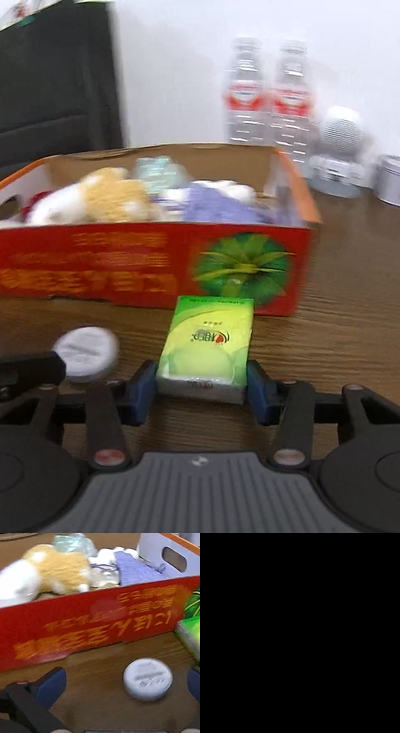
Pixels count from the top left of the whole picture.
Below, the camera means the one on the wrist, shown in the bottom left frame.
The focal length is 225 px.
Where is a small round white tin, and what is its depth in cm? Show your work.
Position in the image: (148, 678)
Opposite edges: (123, 674), (171, 684)
Size in pixels = √((171 - 123)² + (684 - 674)²) = 49 px
True size ≈ 4.1 cm
Depth = focal length × true size / size in pixels = 225 × 4.1 / 49 = 18.8 cm
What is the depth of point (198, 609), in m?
0.240
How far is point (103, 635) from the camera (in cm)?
20.2
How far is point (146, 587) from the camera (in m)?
0.188
